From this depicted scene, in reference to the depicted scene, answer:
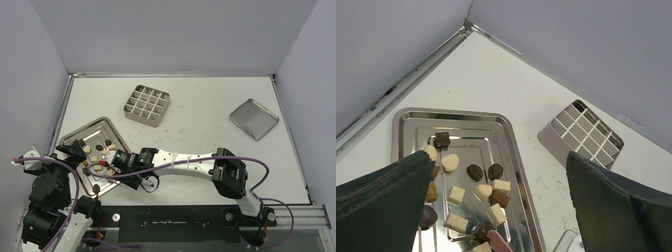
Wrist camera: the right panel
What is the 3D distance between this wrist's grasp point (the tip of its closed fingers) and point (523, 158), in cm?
38.1

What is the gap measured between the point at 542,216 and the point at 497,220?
10.8 centimetres

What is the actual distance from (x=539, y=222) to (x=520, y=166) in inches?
4.64

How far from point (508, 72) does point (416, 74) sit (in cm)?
26.0

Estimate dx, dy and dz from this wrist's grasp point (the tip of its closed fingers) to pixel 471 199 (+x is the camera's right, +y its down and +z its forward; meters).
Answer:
(-0.056, 0.118, 0.269)

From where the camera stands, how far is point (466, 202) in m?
0.41

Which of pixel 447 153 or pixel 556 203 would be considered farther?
pixel 556 203

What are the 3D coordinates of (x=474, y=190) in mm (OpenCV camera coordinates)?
(-56, 123, 430)

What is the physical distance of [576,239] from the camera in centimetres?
22.5

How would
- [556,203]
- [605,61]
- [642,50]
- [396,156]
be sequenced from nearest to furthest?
1. [396,156]
2. [556,203]
3. [642,50]
4. [605,61]

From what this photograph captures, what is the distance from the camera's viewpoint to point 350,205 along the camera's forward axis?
0.07 meters

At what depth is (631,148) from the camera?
0.71 meters

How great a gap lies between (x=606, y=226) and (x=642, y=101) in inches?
30.72

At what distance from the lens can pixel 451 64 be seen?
0.60 metres

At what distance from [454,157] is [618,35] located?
559 mm

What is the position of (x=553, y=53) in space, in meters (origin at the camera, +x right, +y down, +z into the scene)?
(0.161, -0.235, 0.736)

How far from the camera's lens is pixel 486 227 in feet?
1.25

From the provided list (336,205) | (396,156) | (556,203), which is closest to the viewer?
(336,205)

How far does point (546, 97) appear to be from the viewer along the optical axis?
2.251 feet

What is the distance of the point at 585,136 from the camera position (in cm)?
57.4

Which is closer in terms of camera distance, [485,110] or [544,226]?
[544,226]

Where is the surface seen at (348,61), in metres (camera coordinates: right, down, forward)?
(-0.239, -0.099, 0.348)

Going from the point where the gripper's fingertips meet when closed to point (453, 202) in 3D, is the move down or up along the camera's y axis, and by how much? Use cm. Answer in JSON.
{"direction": "down", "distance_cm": 11.7}

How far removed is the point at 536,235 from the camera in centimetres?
42.0

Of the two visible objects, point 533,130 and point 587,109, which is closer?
point 533,130

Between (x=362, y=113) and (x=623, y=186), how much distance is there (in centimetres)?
51.9

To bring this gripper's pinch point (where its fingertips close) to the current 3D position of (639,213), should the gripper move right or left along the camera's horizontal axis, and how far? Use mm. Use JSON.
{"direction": "right", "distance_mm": 45}
